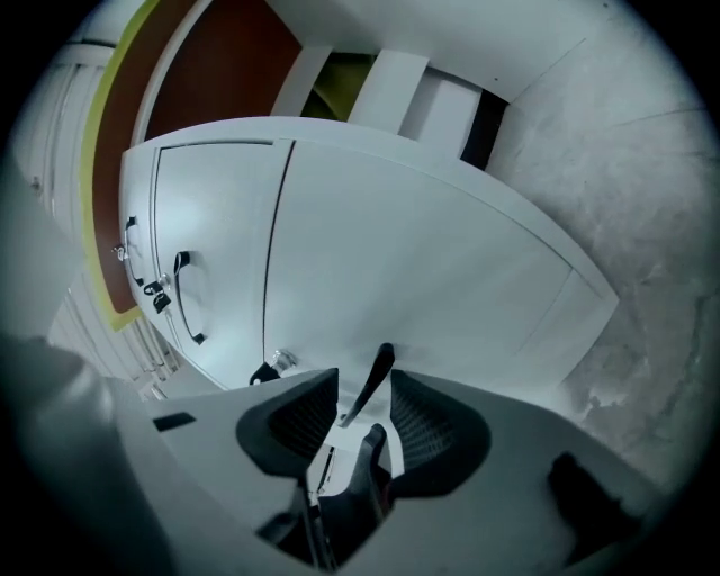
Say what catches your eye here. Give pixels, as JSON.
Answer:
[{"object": "handle", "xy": [379, 370]}]

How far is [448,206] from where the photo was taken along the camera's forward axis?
0.07 m

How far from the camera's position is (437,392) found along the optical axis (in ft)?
0.24

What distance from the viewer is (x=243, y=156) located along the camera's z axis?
72mm

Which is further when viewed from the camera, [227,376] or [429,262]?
[227,376]

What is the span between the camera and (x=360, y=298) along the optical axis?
0.09 metres

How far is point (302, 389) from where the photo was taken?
0.244ft

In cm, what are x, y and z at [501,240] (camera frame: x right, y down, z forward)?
(6.8, -2.4, 6.9)

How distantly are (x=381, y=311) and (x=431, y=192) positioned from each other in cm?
6.4

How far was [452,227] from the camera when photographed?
0.07 meters

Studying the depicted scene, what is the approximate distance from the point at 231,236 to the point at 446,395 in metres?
0.16

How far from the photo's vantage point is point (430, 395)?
0.07 metres

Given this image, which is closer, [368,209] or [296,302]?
[368,209]

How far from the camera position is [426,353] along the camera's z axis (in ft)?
0.32

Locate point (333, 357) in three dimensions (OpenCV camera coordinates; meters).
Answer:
(-0.021, 0.047, 0.111)

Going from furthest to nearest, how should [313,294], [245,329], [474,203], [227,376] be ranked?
[227,376] → [245,329] → [313,294] → [474,203]

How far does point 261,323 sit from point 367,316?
0.269 ft
